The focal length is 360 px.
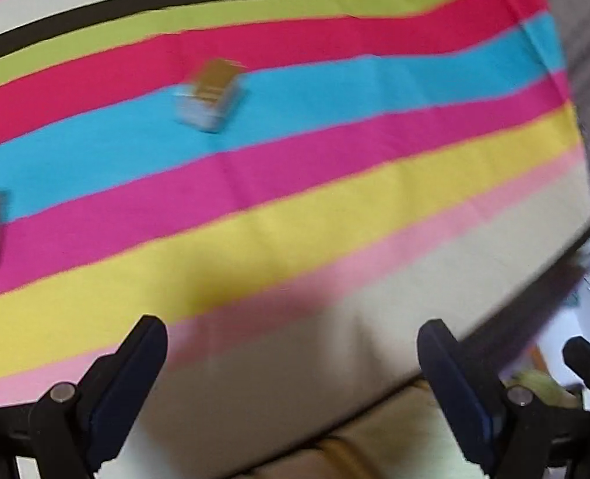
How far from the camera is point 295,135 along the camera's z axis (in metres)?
0.231

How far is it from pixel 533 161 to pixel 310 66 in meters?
0.237

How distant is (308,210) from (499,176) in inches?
7.17

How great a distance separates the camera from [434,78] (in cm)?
30.0

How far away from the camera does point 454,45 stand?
330mm

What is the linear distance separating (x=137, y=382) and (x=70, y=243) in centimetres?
12.0

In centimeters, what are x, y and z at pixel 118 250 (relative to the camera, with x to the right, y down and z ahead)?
(-9.4, 0.7, 17.6)

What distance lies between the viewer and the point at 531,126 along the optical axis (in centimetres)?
31.9

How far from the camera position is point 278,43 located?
10.46 inches

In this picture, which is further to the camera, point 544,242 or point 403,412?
point 544,242

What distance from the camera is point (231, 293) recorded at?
0.183 m

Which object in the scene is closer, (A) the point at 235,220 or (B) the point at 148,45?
(A) the point at 235,220

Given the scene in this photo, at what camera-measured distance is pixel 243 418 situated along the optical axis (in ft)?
0.530

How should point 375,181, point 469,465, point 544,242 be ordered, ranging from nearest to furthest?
1. point 469,465
2. point 375,181
3. point 544,242

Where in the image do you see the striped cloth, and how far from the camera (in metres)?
[288, 184], 0.216 metres

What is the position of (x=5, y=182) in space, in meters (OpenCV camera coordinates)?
(-0.181, -0.034, 0.169)

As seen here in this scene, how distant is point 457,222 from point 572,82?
884 millimetres

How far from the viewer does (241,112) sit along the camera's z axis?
0.228 m

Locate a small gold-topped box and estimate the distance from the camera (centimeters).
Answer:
[210,102], 19.3 centimeters
